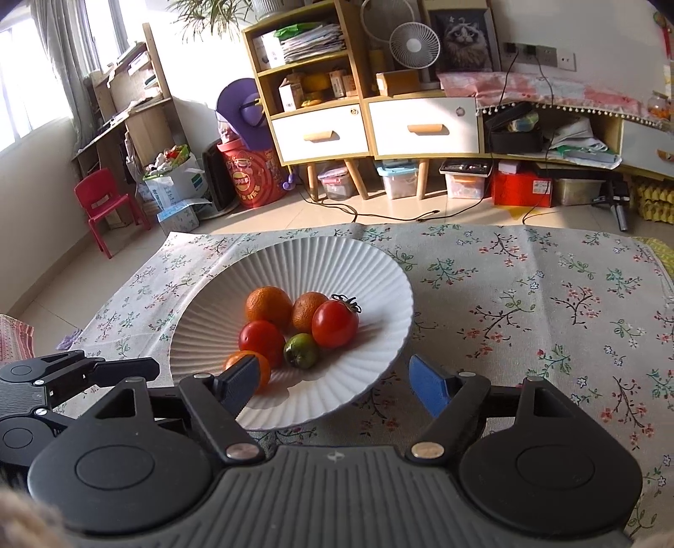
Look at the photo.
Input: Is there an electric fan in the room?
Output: Yes, there is.
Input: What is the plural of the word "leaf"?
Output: Leaves
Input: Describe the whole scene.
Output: A black gripper with blue pads reaches towards a table where a white dish holds several small red, orange and green fruits or vegetables. The table is covered with a floral cloth. Behind it is a sunlit room with wooden cabinets, storage boxes and a small red chair.
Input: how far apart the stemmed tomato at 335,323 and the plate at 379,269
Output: Around 7.0 centimetres
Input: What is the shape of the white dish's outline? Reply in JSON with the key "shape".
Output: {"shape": "round"}
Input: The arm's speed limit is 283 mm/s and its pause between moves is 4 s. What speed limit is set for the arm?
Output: 283 mm/s
